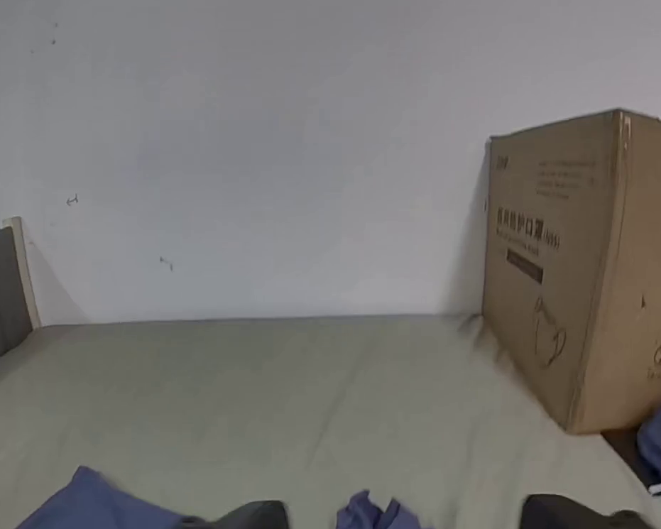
How far is point (602, 140) from me, looking through this camera?
a) 45.8 cm
b) 89.0 cm
Answer: a
distance camera point (439, 353)
a) 60.2 cm
b) 43.0 cm
c) 84.3 cm
Answer: c
For point (554, 172) and point (464, 318), which is farther from the camera?
a) point (464, 318)
b) point (554, 172)
Answer: a
How much distance separates the camera from point (259, 93)?
a) 104.3 cm
b) 373.8 cm
c) 707.8 cm
d) 197.4 cm
Answer: a
From this vantage point, how far off is point (444, 126)?
a) 101.7 cm
b) 61.0 cm
Answer: a
Depth of point (455, 213) from the viewer?
a) 165.0 cm
b) 394.4 cm
c) 255.1 cm
d) 106.7 cm
Answer: d
Using depth, how far is point (464, 318) from point (439, 353)?
a) 17.4 cm
b) 25.4 cm
c) 11.9 cm
d) 37.1 cm
Answer: b
